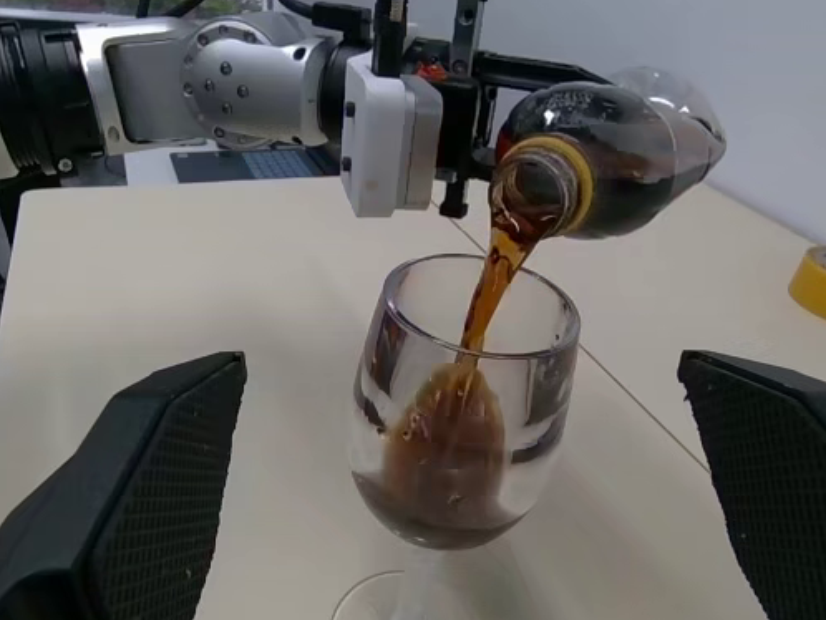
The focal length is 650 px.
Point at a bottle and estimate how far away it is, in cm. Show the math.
Pixel: (594, 156)
Edges: (590, 83), (621, 234)
Size in pixels = sqrt((621 - 590)**2 + (234 - 83)**2) = 154 px
Real size ~ 5.0 cm
Distance = focal length * real size / size in pixels = 650 * 5.0 / 154 = 21.1 cm
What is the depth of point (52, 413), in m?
0.377
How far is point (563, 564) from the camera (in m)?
0.324
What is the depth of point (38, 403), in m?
0.383
